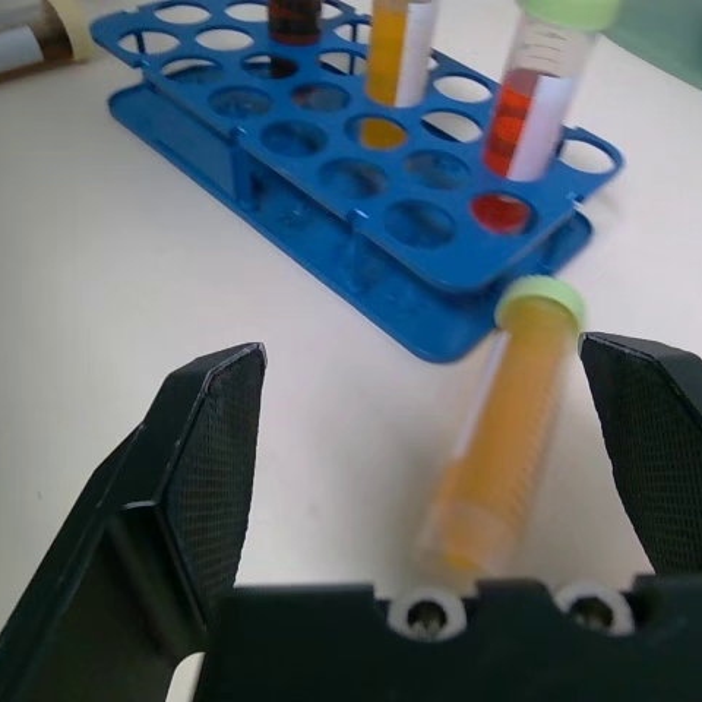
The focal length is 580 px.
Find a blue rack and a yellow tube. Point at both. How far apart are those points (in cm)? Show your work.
Blue rack: pixel (256, 116), depth ~ 26.7 cm
Yellow tube: pixel (480, 511), depth ~ 17.7 cm
Difference in the image plane ~ 18.1 cm
Depth difference = 26.7 - 17.7 = 9.0 cm
Straight-line distance = sqrt(difference in the image plane**2 + depth difference**2) = sqrt(18.1**2 + 9.0**2) = 20.2 cm
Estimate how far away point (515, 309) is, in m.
0.225
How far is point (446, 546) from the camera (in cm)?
17.6
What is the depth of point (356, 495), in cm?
19.6
